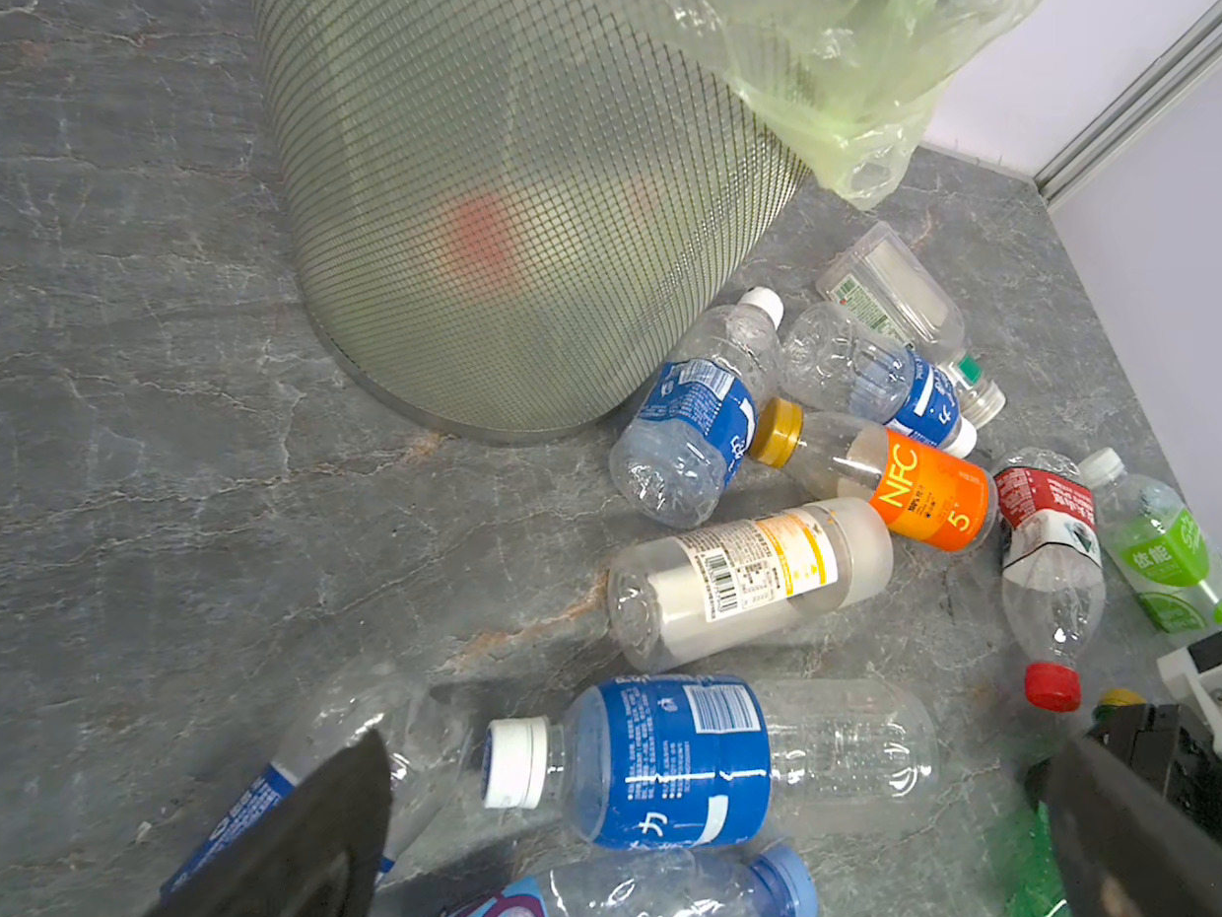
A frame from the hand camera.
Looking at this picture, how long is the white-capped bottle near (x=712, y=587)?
0.161 m.
